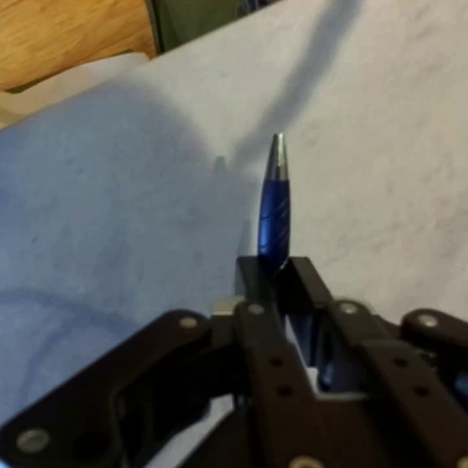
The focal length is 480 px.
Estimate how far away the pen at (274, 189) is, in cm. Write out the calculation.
Real span ≈ 5.1 cm
Edges: (272, 275), (276, 134)
Span in the image = √((276 − 272)² + (275 − 134)²) = 141 px
Depth = focal length × real span / span in the image = 480 × 5.1 / 141 = 17.4 cm
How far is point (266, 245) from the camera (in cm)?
17.2
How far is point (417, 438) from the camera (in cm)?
7.6
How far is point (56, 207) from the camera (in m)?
0.24
